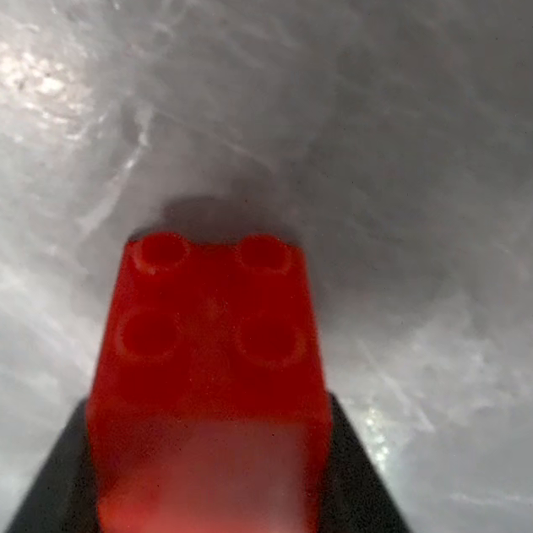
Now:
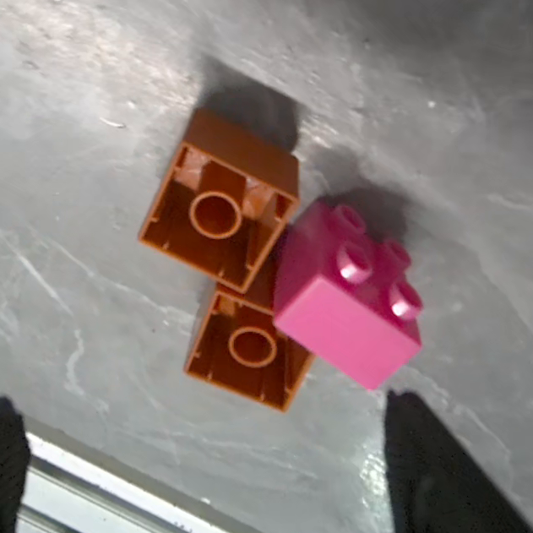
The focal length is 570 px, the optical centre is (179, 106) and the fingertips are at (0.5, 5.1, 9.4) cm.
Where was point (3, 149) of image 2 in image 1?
out of view
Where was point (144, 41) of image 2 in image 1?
[1, 394]
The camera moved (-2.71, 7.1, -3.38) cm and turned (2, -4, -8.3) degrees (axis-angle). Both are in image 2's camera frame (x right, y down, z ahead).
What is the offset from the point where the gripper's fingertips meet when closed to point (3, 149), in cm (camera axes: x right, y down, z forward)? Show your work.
Match in image 1: out of view, so can't triangulate
Depth by eye ≈ 17.3 cm
Right of the camera = (x - centre x) × depth / focal length = (3 - 179) × 17.3 / 570 = -5.3 cm
Down from the camera = (y - centre y) × depth / focal length = (149 - 106) × 17.3 / 570 = 1.3 cm
From the fingertips = (right, down, depth) - fingertips = (-5.3, 1.3, 17.3) - (0.5, 5.1, 9.4) = (-5.8, -3.8, 7.9) cm
Between the fingers? no
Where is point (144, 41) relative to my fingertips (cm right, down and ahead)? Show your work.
Match in image 1: (1, 394)
Lens distortion: small
Corrected for the turn = (1, 394) rotated by (-2, 4, 8.3) degrees = (0, 387)
Shift in y = 387 - 41 = 346 px
Pixels from centre = 387 - 106 = 281 px
Depth = (focal length × move down - pixels from centre × move ahead) / shift = (570 × 7.1 - 281 × (-3.38)) / 346 = (4047 - (-949.78)) / 346 = 4996.78 / 346 = 14.4 cm
Right of the camera ≈ -0.9 cm
Down from the camera ≈ -1.5 cm
From the fingertips = (right, down, depth) - fingertips = (-0.9, -1.5, 14.4) - (0.5, 5.1, 9.4) = (-1.4, -6.6, 5.0) cm
Between the fingers? no
